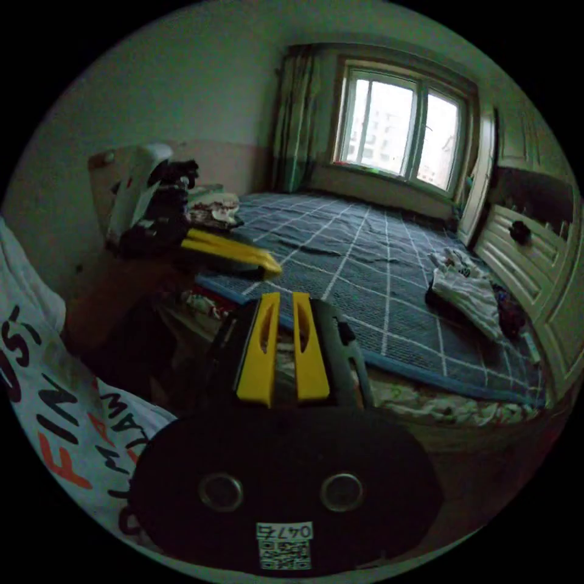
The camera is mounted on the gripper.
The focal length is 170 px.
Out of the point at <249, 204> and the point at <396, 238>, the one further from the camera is the point at <249, 204>.
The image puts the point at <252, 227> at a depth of 104 cm.
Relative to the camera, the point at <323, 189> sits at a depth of 241 cm.
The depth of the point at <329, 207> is 172 cm.
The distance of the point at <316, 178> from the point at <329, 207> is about 109 cm.
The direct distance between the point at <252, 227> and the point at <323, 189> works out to 200 cm.
